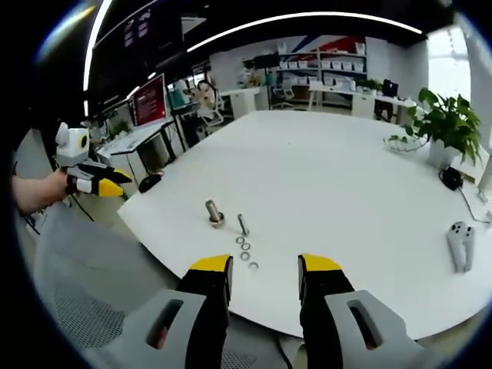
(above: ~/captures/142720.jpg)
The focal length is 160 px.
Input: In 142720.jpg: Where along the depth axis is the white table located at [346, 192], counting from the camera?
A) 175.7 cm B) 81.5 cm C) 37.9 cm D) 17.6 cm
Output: C
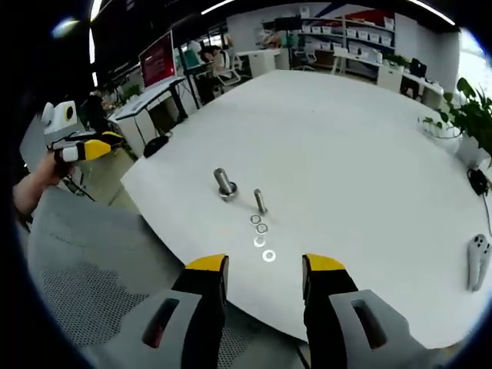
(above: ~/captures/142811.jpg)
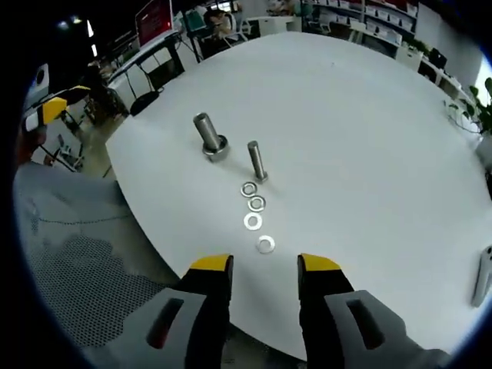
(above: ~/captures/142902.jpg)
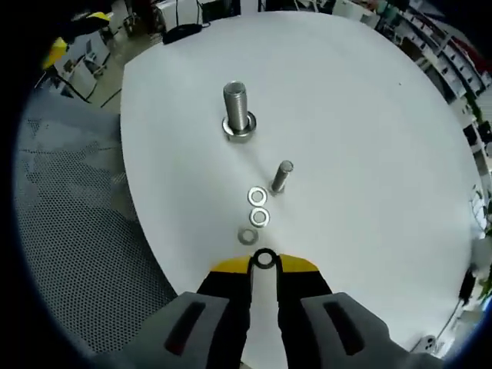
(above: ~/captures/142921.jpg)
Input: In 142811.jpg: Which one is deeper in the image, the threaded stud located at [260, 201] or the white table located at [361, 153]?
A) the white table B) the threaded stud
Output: A
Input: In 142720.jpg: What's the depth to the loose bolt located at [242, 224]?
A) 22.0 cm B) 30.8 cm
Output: B
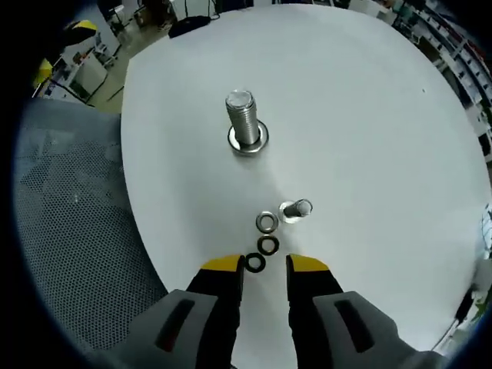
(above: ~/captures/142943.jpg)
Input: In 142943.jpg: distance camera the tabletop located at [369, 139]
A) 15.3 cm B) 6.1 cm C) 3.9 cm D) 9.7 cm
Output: A
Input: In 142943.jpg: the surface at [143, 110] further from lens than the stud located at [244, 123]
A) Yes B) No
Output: A
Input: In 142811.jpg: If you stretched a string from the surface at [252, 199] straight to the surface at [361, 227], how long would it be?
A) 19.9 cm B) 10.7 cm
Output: A
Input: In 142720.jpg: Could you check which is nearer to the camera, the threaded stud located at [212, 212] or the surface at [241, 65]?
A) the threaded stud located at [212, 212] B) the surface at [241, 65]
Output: A
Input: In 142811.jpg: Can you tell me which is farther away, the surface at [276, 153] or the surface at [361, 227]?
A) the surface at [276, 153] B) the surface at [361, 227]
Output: A
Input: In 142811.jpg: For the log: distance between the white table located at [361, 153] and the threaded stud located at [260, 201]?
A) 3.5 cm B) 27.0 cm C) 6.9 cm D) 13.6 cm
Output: B
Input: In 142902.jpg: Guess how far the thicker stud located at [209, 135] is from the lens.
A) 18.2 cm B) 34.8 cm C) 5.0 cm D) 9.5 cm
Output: A
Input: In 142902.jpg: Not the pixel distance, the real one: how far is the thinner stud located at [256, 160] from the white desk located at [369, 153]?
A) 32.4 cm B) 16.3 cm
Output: B
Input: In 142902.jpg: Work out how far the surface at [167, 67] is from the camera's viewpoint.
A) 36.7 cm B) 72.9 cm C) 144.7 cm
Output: C
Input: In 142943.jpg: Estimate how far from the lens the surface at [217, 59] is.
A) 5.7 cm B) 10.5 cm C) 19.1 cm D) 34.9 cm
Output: C
